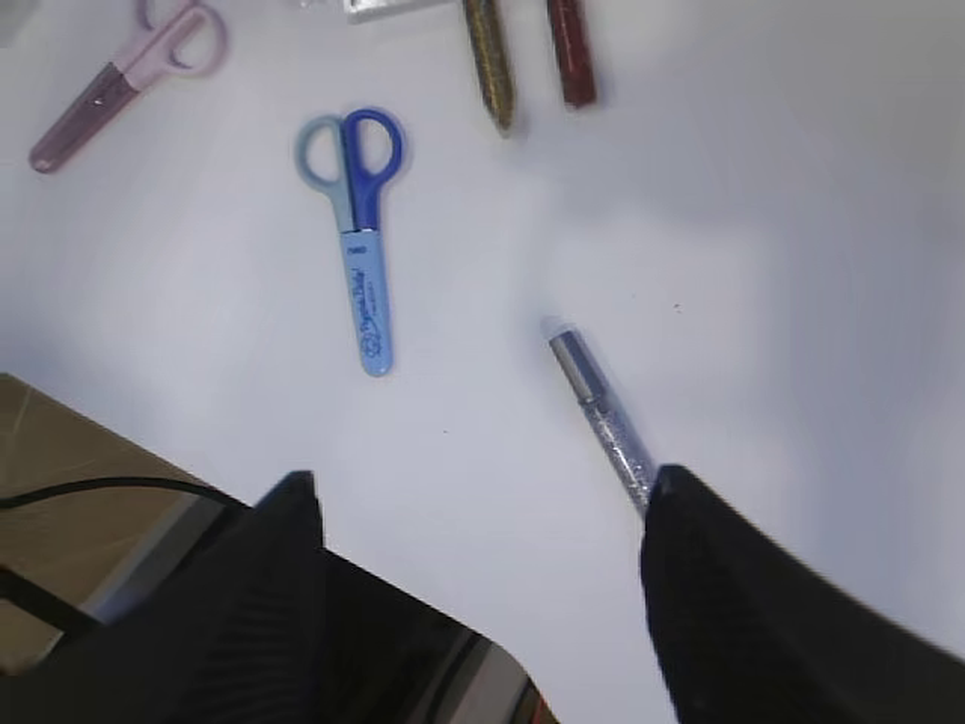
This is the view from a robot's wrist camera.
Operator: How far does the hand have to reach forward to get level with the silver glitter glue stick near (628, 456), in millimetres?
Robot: 170mm.
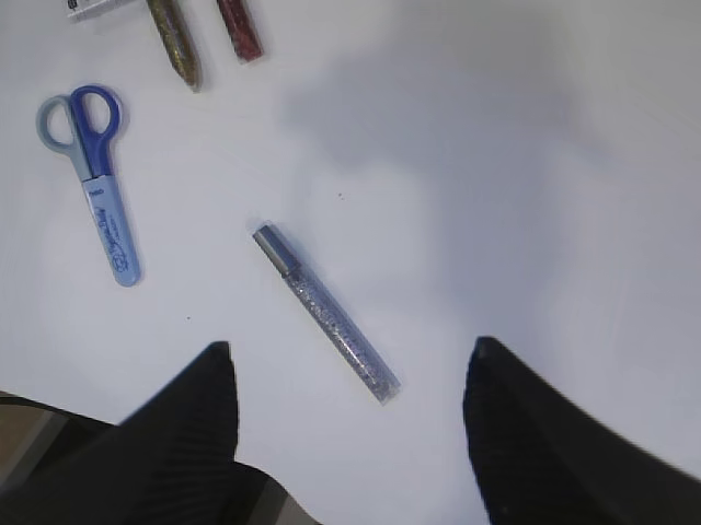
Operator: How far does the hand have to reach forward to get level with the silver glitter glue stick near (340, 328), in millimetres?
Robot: 171mm.
